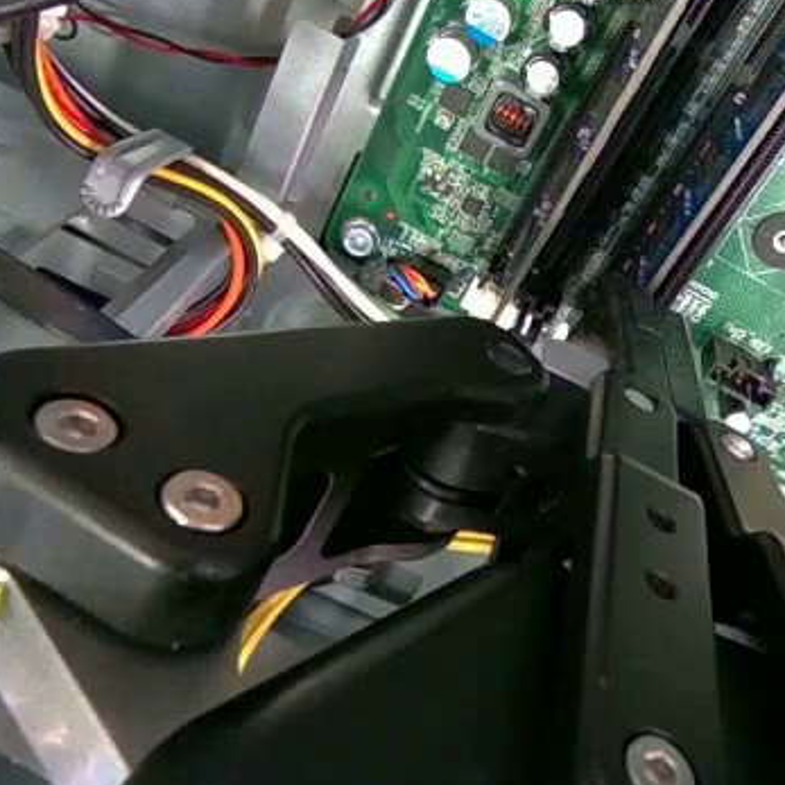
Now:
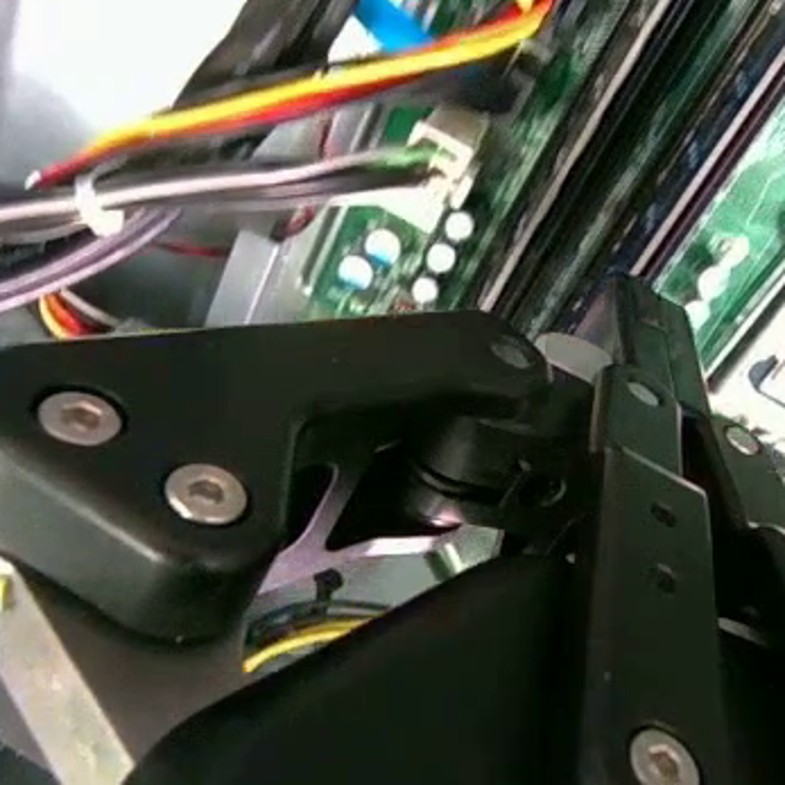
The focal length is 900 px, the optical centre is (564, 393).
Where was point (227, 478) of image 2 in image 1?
on the gripper
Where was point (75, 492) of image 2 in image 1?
on the gripper
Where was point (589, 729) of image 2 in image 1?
on the gripper
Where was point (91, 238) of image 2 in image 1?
out of view
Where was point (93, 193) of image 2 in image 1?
out of view
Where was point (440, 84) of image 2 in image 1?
out of view
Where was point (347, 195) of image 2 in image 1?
out of view
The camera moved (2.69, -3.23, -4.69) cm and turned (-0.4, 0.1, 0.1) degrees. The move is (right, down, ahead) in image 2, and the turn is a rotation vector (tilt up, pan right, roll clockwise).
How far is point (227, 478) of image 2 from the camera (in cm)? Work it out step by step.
Match in image 1: it moves with the camera, so can't triangulate
Depth ≈ 7.8 cm
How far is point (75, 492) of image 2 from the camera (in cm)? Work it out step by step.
Match in image 1: it moves with the camera, so can't triangulate
Depth ≈ 6.9 cm
